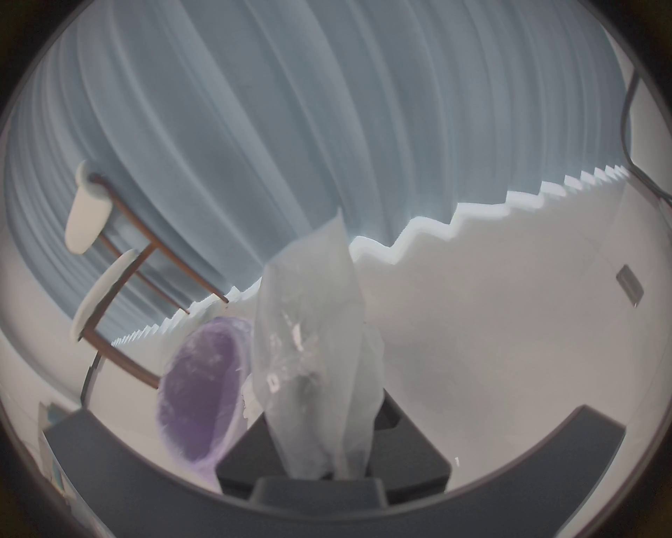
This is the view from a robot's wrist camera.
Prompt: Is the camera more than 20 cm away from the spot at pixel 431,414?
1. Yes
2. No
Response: 1

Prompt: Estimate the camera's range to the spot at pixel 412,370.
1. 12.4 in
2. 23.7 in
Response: 1

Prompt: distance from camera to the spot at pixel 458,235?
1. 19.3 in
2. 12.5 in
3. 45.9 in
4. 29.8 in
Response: 1

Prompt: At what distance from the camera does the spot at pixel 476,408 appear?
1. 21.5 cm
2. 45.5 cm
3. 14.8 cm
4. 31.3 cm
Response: 1

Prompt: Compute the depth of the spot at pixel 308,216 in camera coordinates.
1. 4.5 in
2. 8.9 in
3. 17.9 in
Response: 3

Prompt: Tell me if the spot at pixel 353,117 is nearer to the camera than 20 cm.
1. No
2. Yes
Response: 1

